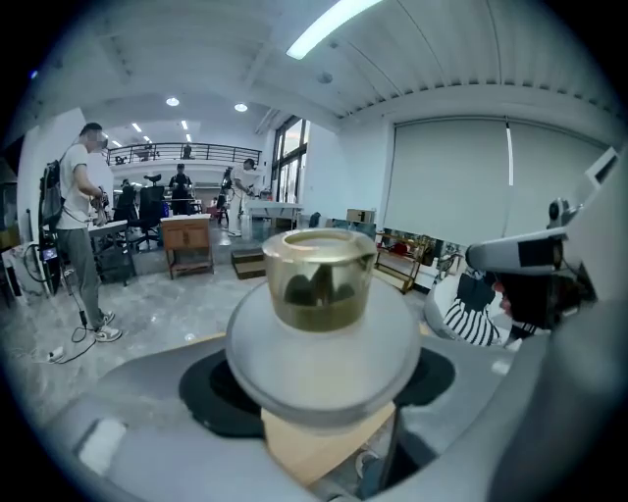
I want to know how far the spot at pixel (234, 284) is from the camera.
That's 1.51 m.

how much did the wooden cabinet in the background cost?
can't tell from the photo

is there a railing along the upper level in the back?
yes, a railing runs along the upper level.

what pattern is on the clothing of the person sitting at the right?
black and white stripes

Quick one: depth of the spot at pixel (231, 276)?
Somewhere near 1.68 m.

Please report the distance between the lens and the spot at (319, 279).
About 0.06 m from the camera.

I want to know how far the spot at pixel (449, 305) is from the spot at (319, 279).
They're about 1.62 m apart.

